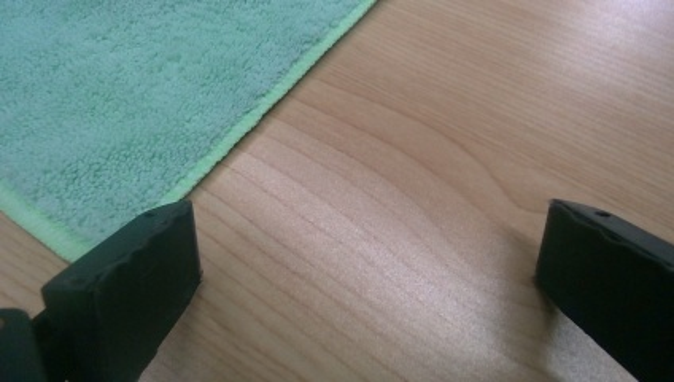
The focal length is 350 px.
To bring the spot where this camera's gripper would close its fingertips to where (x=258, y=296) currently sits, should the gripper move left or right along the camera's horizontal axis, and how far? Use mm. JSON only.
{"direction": "left", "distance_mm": 31}

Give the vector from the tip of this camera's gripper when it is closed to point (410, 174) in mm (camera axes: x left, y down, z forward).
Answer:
(-15, -12, 1)

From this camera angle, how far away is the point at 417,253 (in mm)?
102

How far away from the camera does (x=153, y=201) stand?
0.364ft

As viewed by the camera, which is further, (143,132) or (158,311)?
(143,132)

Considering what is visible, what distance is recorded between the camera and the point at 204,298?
0.098 m

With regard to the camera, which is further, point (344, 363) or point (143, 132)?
point (143, 132)

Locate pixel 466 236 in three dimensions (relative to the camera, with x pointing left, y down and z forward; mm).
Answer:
(-39, 14, 104)

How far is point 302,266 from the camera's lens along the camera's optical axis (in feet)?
0.331

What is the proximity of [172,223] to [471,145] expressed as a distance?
94 mm

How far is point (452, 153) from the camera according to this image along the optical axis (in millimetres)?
116

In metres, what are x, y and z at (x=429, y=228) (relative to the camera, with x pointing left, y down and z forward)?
(-0.028, 0.011, 0.105)

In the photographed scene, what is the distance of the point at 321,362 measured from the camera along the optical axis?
0.090 meters

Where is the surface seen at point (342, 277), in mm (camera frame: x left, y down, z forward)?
(-2, 25, 99)

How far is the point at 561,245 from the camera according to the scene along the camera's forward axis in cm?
7.7

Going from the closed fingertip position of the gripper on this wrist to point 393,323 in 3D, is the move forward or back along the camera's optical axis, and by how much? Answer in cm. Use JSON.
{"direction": "back", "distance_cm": 1.9}

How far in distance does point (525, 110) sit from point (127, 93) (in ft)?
0.484

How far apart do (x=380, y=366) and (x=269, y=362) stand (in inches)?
1.15

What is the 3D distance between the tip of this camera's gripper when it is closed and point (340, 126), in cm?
3.1

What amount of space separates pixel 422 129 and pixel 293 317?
0.074 meters

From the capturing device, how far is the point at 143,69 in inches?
5.37

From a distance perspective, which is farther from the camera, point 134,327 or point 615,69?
point 615,69

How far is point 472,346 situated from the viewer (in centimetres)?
9.1

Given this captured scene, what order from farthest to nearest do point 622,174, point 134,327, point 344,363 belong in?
point 622,174, point 344,363, point 134,327

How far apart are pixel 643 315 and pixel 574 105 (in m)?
0.087

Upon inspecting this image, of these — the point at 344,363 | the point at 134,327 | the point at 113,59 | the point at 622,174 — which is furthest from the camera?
the point at 113,59
